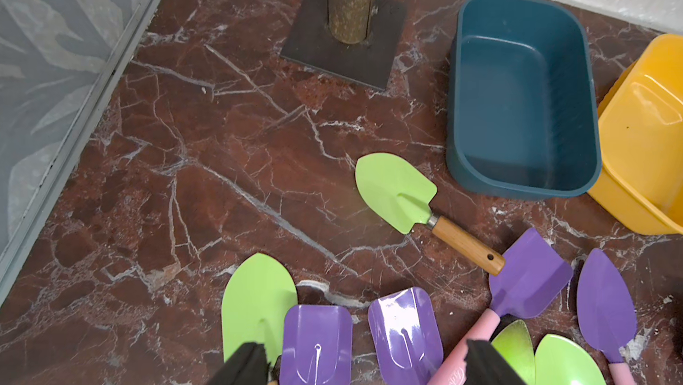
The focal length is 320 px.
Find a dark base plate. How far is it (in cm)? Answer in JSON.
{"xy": [361, 62], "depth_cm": 42.4}
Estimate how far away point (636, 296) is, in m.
0.377
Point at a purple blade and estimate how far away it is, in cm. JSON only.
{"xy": [606, 314], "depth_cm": 36.1}
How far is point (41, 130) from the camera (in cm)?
37.2
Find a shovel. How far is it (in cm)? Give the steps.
Location: (395, 190)
Opposite edges: (359, 159), (495, 275)
Apparent size = √((495 − 359)² + (275 − 159)²) = 179 px
Real size ≈ 19.2 cm
Distance = focal length × real size ÷ apparent size = 320 × 19.2 ÷ 179 = 34.3 cm
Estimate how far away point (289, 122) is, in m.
0.392
